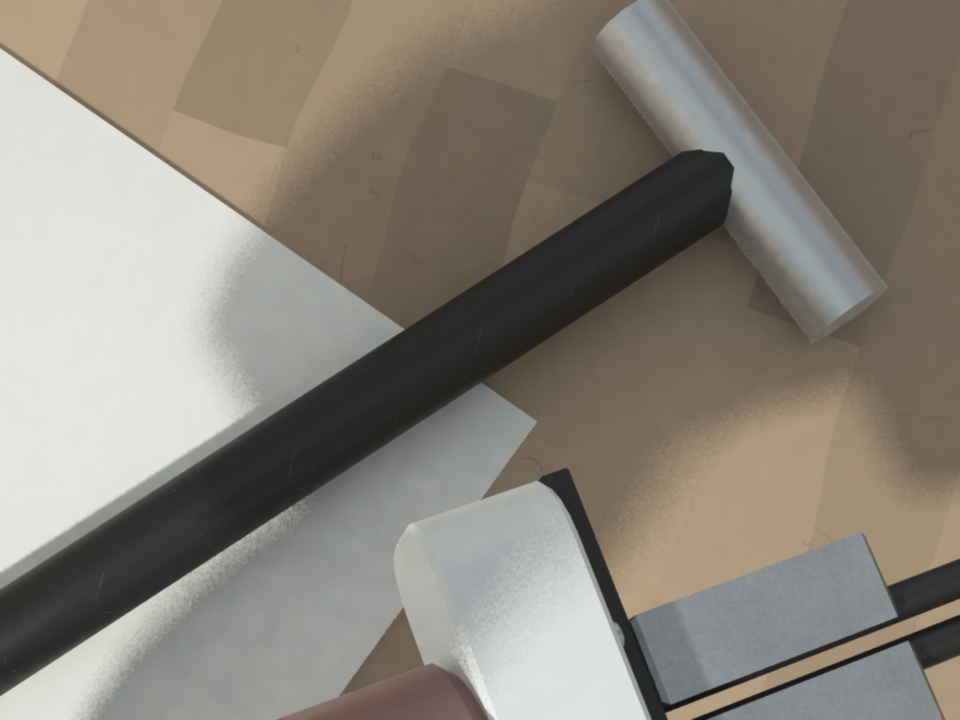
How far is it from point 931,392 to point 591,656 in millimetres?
235

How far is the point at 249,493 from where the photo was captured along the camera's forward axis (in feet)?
1.51

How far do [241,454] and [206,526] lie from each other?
0.02m

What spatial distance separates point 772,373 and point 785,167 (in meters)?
0.06

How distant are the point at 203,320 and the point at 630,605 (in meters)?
0.15

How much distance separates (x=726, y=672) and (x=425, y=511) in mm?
187

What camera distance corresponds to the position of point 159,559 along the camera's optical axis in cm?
45.8

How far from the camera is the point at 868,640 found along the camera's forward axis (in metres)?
0.48

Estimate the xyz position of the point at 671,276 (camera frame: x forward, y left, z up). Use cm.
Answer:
(50.6, -5.7, 2.5)

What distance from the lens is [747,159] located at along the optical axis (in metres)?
0.48

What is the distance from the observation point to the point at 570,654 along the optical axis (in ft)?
0.97

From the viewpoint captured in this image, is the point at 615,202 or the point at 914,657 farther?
the point at 615,202

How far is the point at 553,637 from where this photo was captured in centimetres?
29.5

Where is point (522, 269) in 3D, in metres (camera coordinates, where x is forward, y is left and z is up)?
(0.479, -0.012, 0.026)

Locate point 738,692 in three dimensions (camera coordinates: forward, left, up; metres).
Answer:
(0.475, -0.072, -0.093)

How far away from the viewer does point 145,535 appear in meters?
0.46

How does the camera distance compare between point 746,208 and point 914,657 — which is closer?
point 914,657

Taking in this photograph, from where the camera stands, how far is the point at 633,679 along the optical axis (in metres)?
0.30

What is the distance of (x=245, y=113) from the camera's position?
0.52 meters

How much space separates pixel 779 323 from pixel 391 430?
12.1 centimetres

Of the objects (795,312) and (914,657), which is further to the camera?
(795,312)
